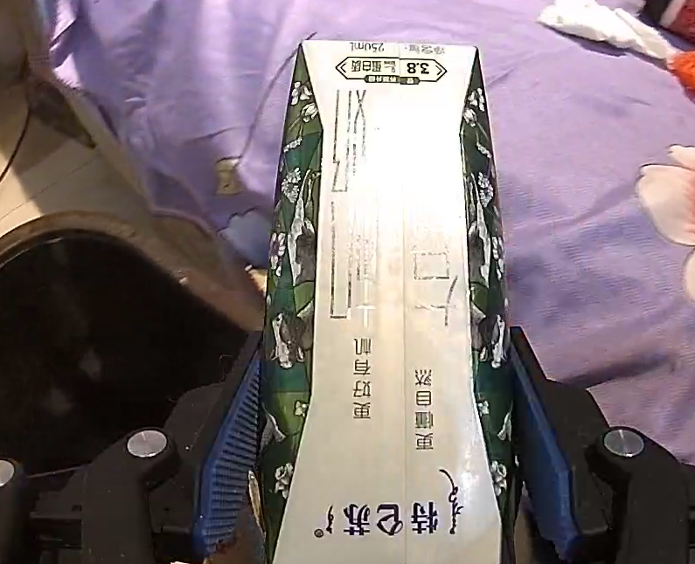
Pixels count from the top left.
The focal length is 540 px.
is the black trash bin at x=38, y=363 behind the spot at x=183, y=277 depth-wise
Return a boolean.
true
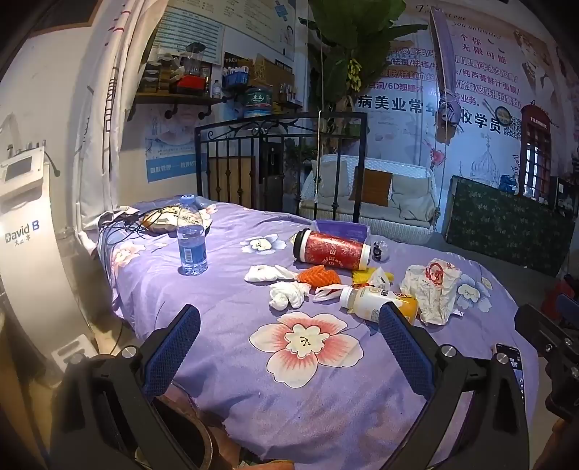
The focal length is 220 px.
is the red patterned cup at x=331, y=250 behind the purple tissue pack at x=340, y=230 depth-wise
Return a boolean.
false
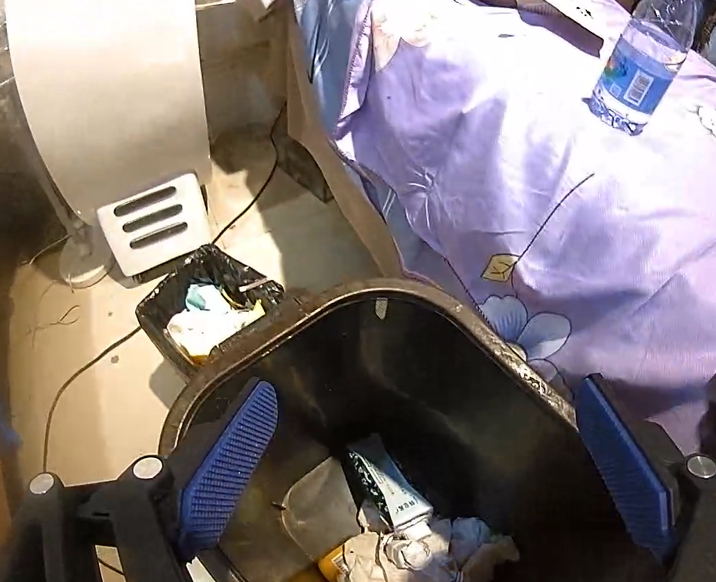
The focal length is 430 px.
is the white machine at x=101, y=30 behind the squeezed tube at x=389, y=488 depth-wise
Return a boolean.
true
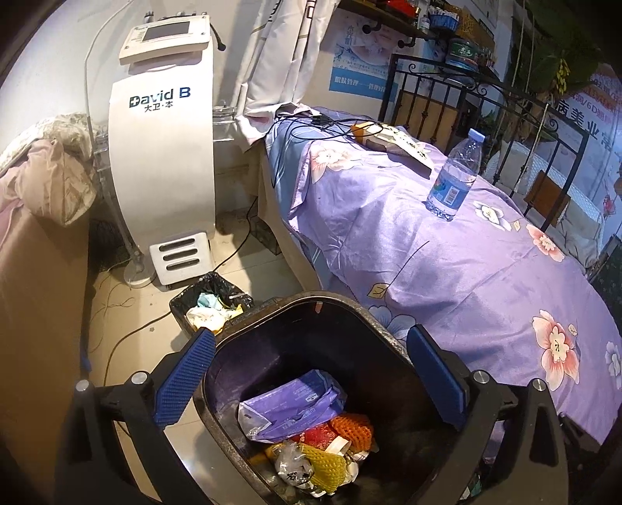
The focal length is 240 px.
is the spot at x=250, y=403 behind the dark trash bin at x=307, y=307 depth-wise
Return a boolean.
true
